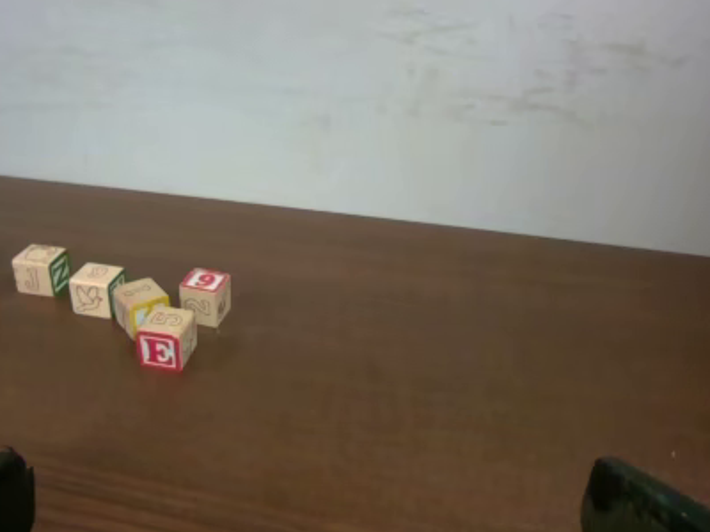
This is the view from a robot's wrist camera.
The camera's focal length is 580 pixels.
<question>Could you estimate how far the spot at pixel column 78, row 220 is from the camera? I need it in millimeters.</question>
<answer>Approximately 562 mm.</answer>
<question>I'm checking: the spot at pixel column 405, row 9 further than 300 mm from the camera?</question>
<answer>yes</answer>
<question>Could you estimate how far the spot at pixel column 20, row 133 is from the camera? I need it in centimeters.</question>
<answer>I'd say 61.9 cm.</answer>
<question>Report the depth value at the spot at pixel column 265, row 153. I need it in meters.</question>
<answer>Its depth is about 0.610 m.</answer>
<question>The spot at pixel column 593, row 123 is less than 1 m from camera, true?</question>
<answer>yes</answer>
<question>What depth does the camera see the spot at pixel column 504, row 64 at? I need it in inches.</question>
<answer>It's about 21.6 in away.</answer>
